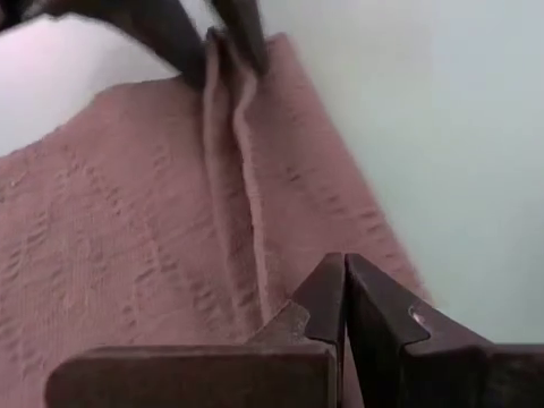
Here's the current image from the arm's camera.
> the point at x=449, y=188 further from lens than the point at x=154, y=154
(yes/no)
No
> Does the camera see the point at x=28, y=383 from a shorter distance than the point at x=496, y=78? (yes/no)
Yes
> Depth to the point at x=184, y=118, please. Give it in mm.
183mm
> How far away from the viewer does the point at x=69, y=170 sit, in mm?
195mm
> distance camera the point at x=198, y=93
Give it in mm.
186mm
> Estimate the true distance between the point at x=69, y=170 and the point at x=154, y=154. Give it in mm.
49mm
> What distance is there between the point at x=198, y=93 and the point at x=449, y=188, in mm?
126mm
